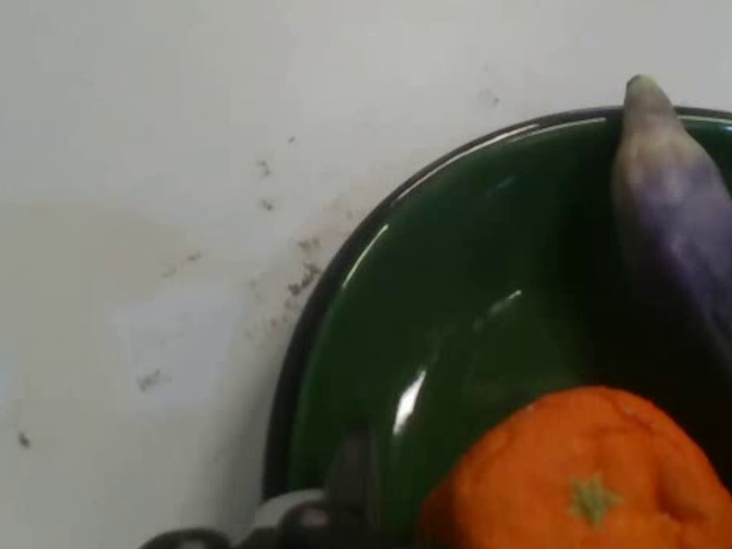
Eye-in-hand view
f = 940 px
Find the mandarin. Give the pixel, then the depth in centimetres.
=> column 582, row 513, 17.1 cm
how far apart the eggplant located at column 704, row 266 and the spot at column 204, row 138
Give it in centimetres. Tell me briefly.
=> Around 14.3 cm.
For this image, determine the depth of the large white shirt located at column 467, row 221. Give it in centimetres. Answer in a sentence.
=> I can't tell, because I don't see any large white shirt.
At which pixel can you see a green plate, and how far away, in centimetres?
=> column 421, row 352, 23.5 cm
